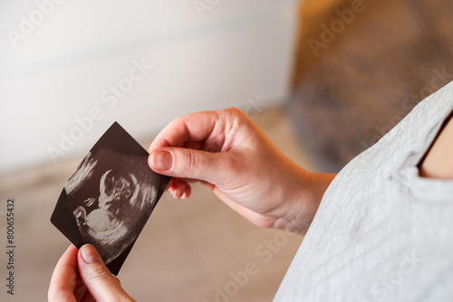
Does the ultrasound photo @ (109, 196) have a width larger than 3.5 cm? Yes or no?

Yes

